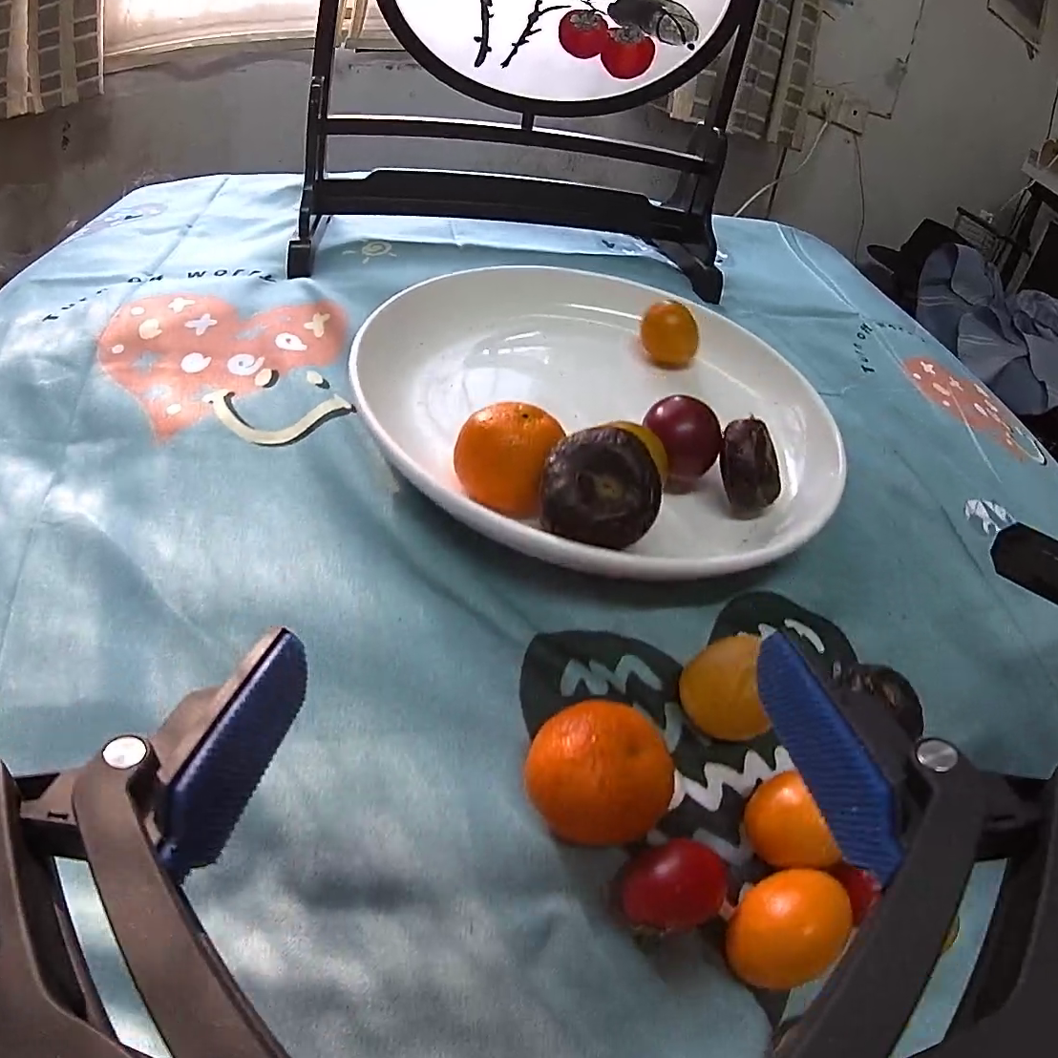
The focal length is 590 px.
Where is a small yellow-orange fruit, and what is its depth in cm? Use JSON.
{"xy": [670, 332], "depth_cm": 34.6}
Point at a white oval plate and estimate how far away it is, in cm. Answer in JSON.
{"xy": [530, 340], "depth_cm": 35.2}
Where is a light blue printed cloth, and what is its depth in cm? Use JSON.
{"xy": [52, 531], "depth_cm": 18.6}
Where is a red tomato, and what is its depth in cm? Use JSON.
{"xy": [675, 884], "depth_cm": 12.5}
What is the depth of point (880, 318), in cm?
51.2
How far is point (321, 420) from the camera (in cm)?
26.6
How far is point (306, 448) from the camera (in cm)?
25.4
